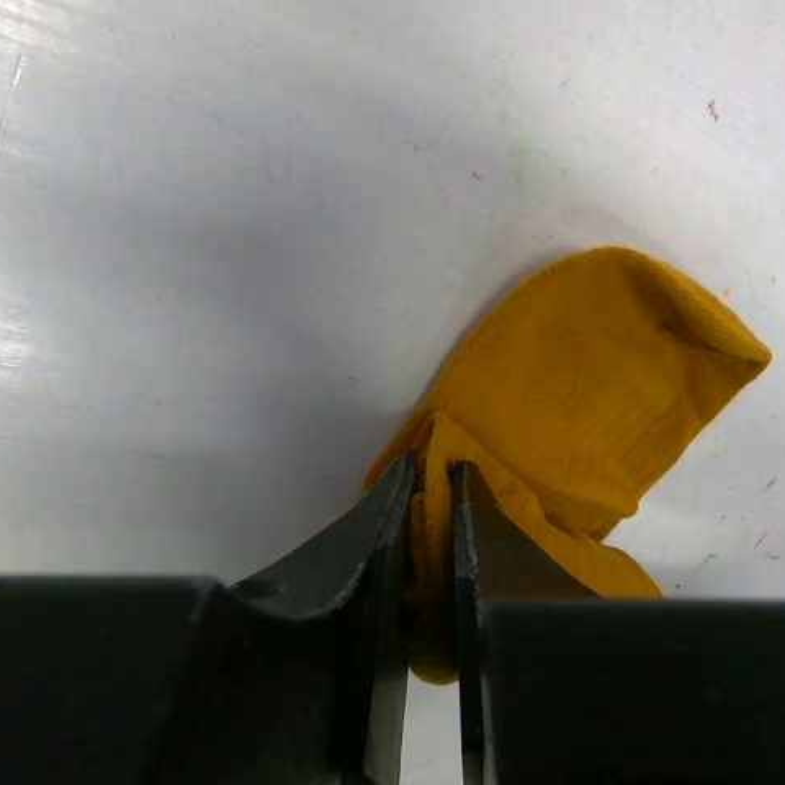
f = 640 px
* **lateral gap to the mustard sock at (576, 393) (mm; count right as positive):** 38
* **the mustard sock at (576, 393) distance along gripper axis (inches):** 1.4
